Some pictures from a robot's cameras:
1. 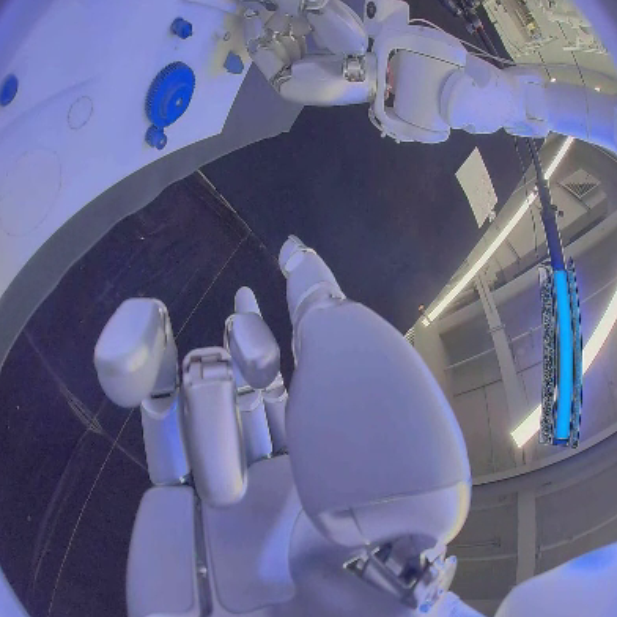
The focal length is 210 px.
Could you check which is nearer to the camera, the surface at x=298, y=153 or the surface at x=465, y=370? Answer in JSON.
{"result": "surface at x=298, y=153"}

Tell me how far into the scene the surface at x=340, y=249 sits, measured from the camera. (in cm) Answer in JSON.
{"result_cm": 97.8}

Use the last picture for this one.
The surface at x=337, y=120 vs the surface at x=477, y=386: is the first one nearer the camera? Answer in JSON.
{"result": true}

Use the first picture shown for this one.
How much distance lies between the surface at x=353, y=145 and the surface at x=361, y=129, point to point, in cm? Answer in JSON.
{"result_cm": 7.0}

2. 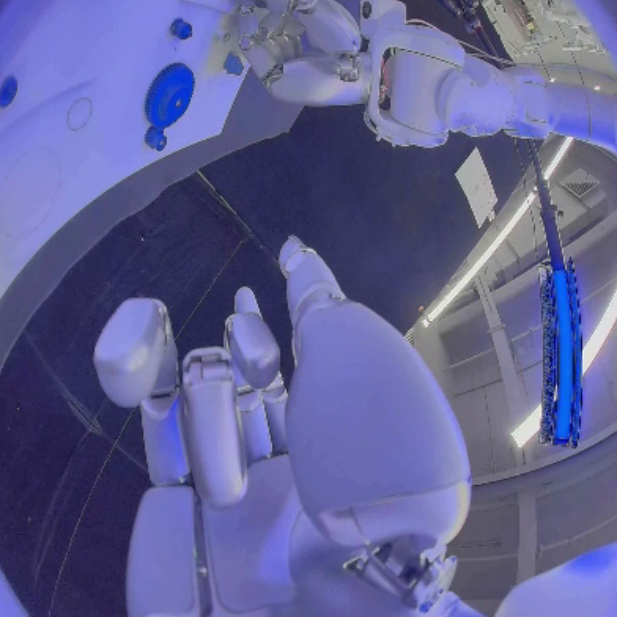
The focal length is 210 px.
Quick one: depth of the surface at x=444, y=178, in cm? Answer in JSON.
{"result_cm": 88.0}

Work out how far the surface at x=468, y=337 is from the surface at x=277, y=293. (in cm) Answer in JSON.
{"result_cm": 251.0}

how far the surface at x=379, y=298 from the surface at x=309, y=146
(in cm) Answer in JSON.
{"result_cm": 67.5}

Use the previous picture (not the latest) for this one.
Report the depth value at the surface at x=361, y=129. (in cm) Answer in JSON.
{"result_cm": 79.8}

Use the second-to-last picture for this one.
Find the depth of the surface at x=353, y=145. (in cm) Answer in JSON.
{"result_cm": 82.3}

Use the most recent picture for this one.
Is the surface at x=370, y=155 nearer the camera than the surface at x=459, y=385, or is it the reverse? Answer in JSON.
{"result": "surface at x=370, y=155"}

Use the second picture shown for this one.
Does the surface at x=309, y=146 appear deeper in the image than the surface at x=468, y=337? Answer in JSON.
{"result": false}

